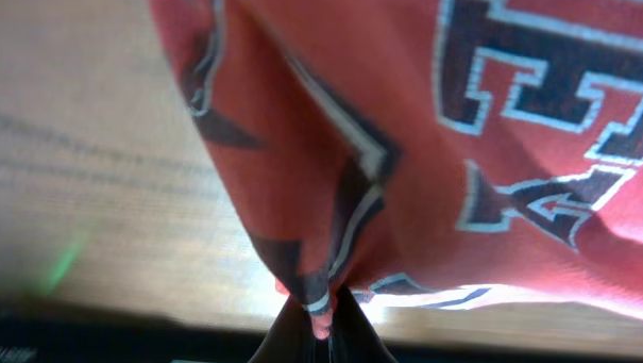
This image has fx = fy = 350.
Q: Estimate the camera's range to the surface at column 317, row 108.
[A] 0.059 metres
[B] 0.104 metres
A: [B]
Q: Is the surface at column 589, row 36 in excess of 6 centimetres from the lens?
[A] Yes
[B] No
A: [A]
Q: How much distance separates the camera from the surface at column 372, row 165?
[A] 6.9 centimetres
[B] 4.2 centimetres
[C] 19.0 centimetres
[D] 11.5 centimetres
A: [D]
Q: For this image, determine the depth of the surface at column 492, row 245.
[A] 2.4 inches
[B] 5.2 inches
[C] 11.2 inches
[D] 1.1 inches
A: [B]
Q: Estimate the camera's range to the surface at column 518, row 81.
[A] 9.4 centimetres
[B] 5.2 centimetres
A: [A]
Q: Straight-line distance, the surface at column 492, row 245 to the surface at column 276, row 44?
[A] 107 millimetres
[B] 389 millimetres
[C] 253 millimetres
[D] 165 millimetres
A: [A]
